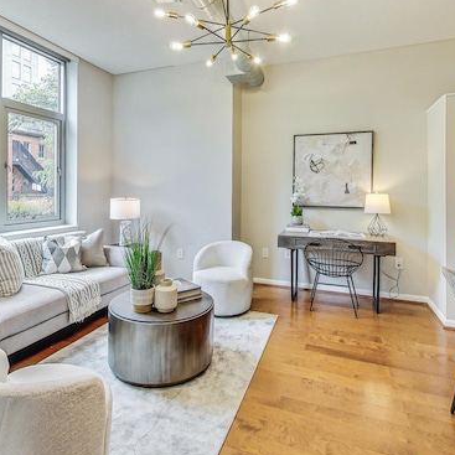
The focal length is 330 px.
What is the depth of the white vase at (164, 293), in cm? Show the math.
Endpoints: (165, 278), (165, 313)
Physical size: about 25.0 cm
Size in pixels = 313 - 278 = 35 px
Distance = focal length * physical size / size in pixels = 330 * 25.0 / 35 = 235.7 cm
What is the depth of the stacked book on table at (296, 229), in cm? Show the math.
Endpoints: (285, 228), (309, 228)
Physical size: about 30.9 cm
Size in pixels = 309 - 285 = 24 px
Distance = focal length * physical size / size in pixels = 330 * 30.9 / 24 = 424.9 cm
